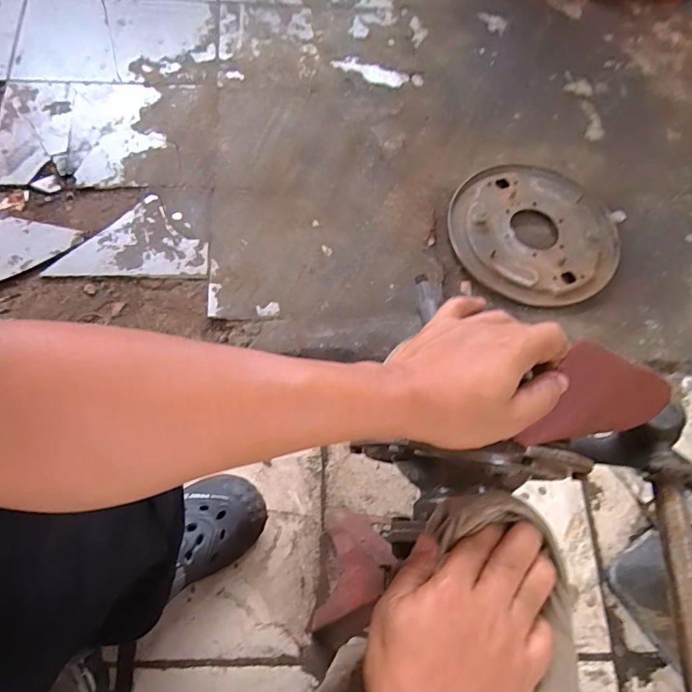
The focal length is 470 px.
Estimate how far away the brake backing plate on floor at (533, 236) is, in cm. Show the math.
Edge pixels: (447, 236), (619, 236)
Real size ≈ 31.5 cm
Apparent size = 619 - 447 = 172 px
Distance from the camera = focal length · real size / apparent size = 470 · 31.5 / 172 = 86.1 cm
